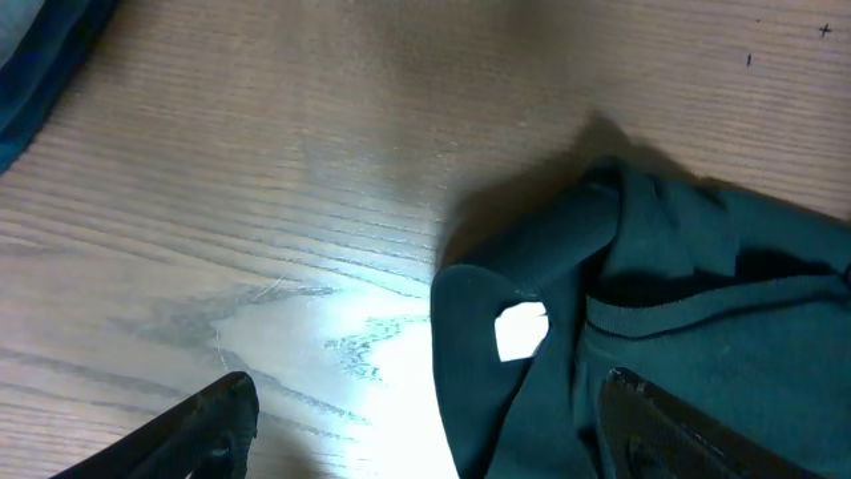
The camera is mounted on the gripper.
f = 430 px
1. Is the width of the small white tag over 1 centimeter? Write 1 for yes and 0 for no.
1
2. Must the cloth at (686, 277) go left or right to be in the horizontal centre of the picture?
left
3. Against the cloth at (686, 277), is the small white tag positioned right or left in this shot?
left
